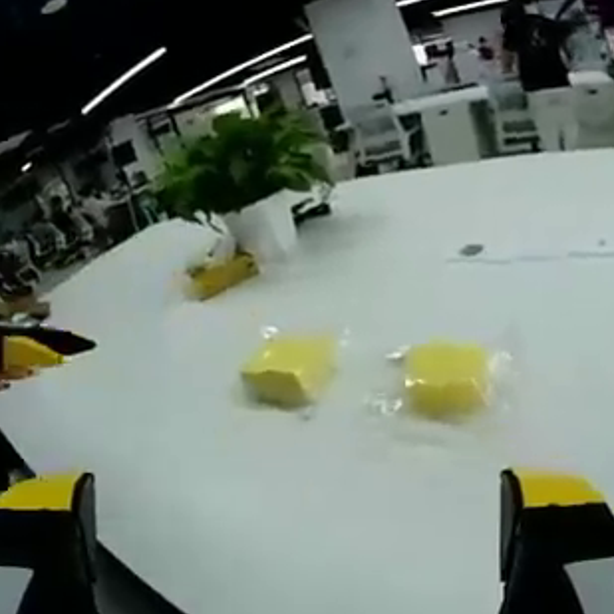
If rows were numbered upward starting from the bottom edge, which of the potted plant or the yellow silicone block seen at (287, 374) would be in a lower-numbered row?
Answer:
the yellow silicone block
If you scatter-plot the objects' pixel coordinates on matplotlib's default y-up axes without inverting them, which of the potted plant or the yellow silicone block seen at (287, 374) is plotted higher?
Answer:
the yellow silicone block
